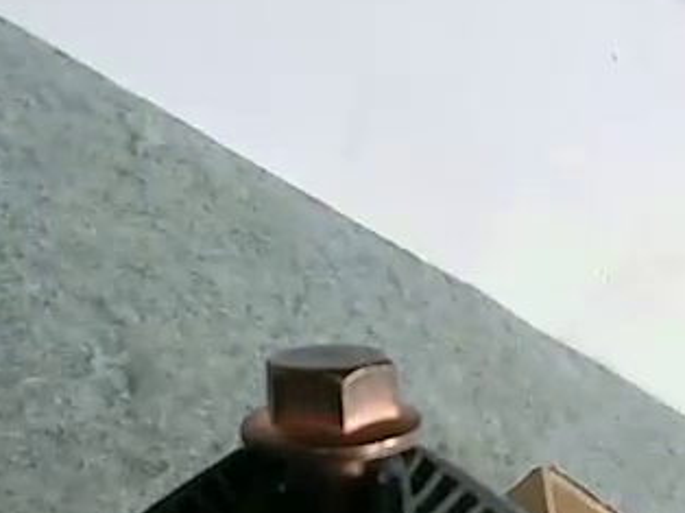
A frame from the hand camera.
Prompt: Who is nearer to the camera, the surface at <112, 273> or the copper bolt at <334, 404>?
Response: the copper bolt at <334, 404>

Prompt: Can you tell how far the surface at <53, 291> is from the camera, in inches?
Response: approx. 13.9 inches

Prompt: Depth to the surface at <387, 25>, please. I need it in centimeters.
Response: approx. 48.4 centimeters

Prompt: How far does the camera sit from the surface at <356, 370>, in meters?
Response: approx. 0.114 meters

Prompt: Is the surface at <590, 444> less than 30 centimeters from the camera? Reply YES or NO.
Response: NO

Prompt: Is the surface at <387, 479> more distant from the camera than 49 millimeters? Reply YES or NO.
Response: YES

